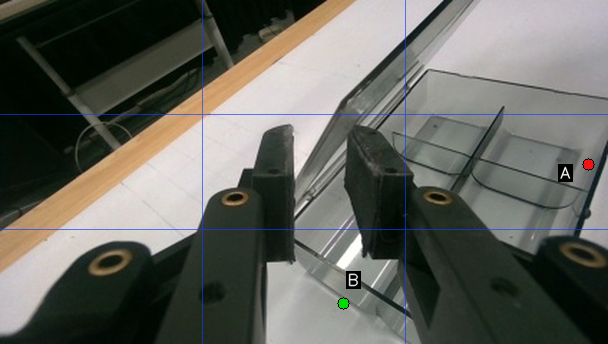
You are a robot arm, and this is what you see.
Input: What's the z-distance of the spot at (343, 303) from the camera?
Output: 188 mm.
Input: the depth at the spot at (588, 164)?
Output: 213 mm.
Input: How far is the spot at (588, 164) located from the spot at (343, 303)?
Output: 194 mm.
